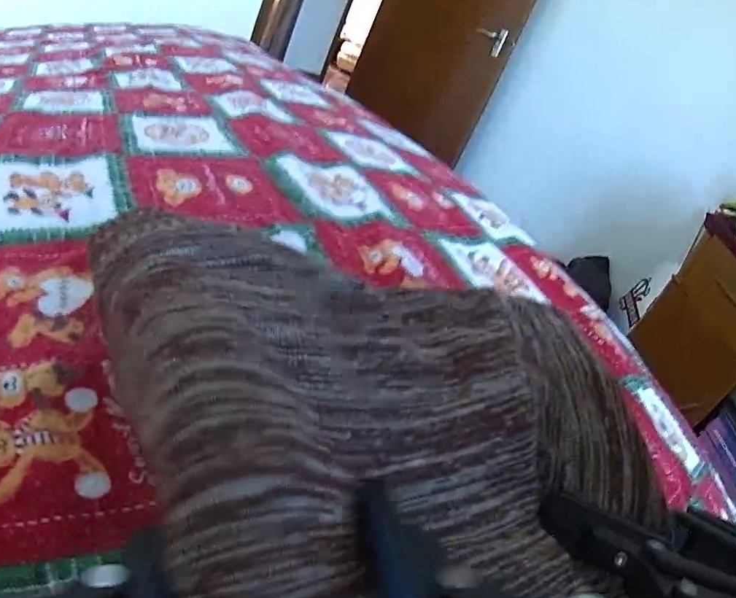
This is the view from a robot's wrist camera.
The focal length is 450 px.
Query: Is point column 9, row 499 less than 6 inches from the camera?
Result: yes
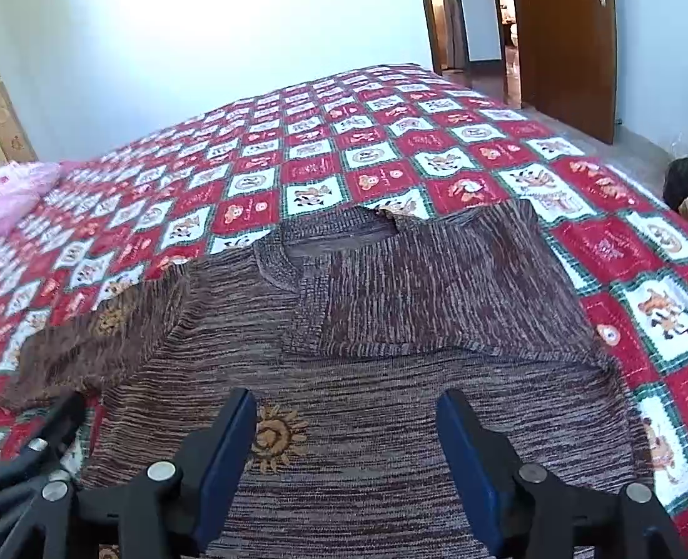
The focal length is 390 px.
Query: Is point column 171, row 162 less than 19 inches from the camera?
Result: no
